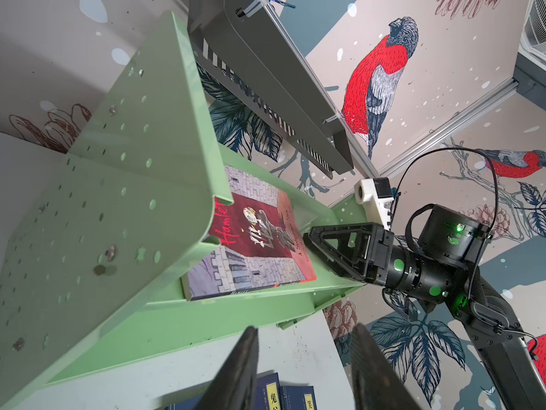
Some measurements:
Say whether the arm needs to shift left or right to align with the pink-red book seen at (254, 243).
Left for the pink-red book seen at (254, 243).

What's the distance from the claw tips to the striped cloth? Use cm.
No striped cloth in view, so I can't say.

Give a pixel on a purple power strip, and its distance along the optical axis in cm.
I don't see the purple power strip anywhere in the frame.

